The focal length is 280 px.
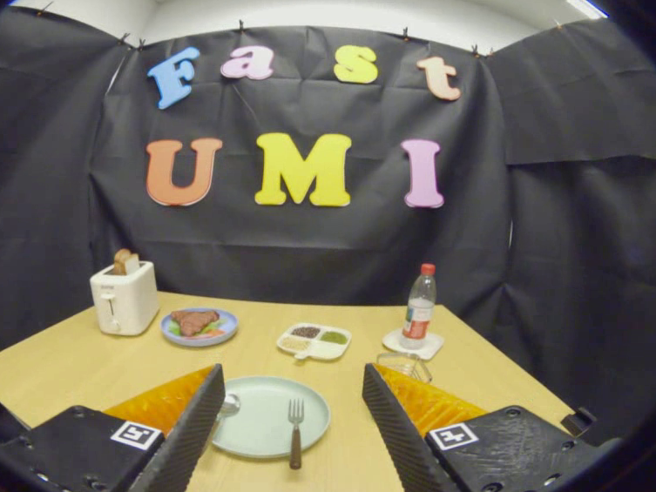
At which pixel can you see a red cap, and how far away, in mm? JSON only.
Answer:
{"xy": [428, 270], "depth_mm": 578}

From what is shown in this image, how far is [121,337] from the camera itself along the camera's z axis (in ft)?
1.64

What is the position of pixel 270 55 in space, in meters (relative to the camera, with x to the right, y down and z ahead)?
(-0.221, -0.935, 0.905)

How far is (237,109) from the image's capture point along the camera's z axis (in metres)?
0.92

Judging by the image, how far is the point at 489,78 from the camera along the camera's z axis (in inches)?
36.96

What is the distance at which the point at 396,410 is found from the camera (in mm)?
93

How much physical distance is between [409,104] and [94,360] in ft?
4.59

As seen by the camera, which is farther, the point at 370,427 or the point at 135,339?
the point at 135,339

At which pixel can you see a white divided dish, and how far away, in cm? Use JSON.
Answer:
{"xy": [314, 340], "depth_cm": 61.9}

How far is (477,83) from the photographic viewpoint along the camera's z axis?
3.139 feet

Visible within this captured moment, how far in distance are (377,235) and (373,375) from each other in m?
0.92

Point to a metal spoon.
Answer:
(230,403)

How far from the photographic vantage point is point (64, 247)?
27.65 inches

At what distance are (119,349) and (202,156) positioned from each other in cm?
81.2

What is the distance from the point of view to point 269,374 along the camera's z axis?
0.48 m

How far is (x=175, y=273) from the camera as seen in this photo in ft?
3.15

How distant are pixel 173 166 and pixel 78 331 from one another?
755 mm

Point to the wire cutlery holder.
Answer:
[404, 365]

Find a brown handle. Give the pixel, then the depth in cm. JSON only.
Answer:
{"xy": [295, 434], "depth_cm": 30.0}

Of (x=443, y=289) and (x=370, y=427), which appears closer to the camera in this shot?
(x=370, y=427)

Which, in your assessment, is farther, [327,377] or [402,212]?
[402,212]

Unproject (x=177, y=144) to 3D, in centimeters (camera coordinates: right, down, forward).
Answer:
(-57.1, -45.0, 90.1)

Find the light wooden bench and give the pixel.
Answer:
(70, 369)
